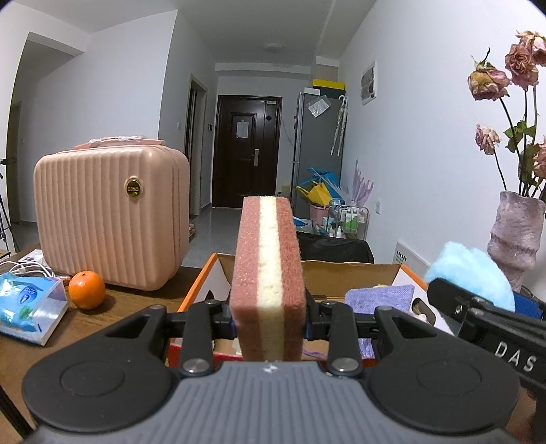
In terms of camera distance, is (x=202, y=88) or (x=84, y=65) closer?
(x=84, y=65)

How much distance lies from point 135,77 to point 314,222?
2.554 meters

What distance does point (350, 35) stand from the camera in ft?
7.266

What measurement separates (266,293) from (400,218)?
1487mm

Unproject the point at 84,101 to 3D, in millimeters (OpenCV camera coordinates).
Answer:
(-2245, -1524, 2151)

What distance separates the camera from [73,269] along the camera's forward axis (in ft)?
1.171

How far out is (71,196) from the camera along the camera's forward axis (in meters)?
0.323

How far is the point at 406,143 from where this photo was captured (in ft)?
4.267

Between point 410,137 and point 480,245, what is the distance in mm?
811

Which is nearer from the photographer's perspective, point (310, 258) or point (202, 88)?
point (310, 258)

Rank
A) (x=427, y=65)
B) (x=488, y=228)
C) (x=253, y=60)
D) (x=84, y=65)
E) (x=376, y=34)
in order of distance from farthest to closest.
(x=253, y=60) > (x=84, y=65) > (x=376, y=34) > (x=427, y=65) > (x=488, y=228)

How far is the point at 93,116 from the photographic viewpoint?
2.211 m

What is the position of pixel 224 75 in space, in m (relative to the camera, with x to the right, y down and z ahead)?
(-0.868, -2.818, 4.062)

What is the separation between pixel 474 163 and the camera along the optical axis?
72.4cm

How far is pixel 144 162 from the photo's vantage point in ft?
1.034

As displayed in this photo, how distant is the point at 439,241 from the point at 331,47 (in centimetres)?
293.8

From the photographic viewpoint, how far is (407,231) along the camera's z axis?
126.6 centimetres
